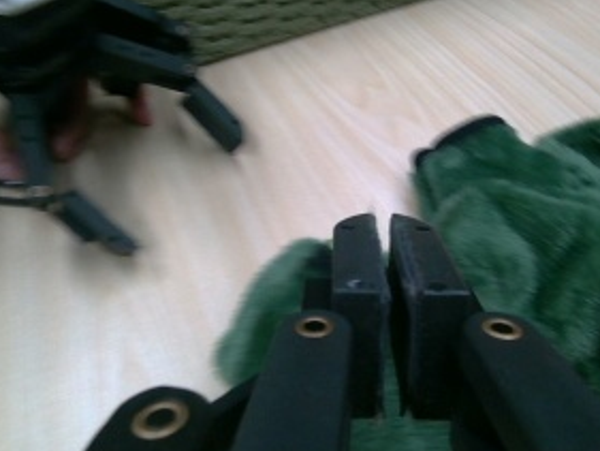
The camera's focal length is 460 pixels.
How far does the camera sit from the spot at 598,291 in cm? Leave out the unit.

14.7

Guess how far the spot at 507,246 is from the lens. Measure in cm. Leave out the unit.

16.2

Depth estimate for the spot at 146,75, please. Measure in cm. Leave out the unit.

24.7

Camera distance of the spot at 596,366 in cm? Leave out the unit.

14.9

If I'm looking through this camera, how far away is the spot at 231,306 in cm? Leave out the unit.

21.6

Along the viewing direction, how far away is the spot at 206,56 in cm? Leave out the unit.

32.7

